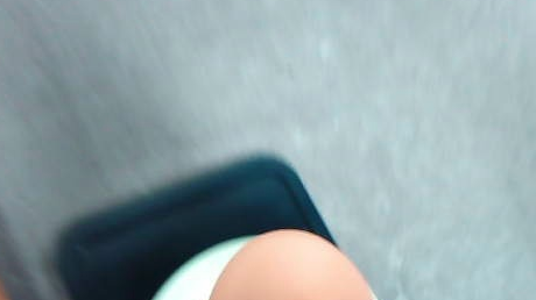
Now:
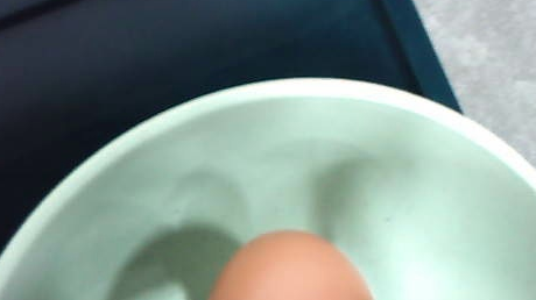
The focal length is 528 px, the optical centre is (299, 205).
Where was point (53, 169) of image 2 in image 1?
[152, 284]
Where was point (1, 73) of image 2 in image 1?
[132, 244]
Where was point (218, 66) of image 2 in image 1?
[226, 237]
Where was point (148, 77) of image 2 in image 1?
[195, 243]
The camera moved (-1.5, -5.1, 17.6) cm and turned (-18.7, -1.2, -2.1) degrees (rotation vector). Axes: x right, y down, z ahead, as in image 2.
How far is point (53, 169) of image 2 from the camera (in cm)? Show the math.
Same point in image 1: (152, 284)
Lens distortion: small
Without the rotation = (152, 284) rotated by (18.7, 1.2, 2.1) degrees = (163, 105)
Disparity in x = 163 - 53 = 110 px
Pixels from centre = 163 - 299 = -136 px
Depth = (focal length * move right - pixels from centre * move ahead) / disparity = (528 * (-1.5) - (-136) * 17.6) / 110 = (-792 - (-2393.6)) / 110 = 1601.6 / 110 = 14.6 cm
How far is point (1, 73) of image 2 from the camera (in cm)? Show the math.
Same point in image 1: (132, 244)
Lens distortion: small
Without the rotation = (132, 244) rotated by (18.7, 1.2, 2.1) degrees = (141, 63)
Disparity in x = 141 - 1 = 140 px
Pixels from centre = 141 - 299 = -158 px
Depth = (focal length * move right - pixels from centre * move ahead) / disparity = (528 * (-1.5) - (-158) * 17.6) / 140 = (-792 - (-2780.8)) / 140 = 1988.8 / 140 = 14.2 cm
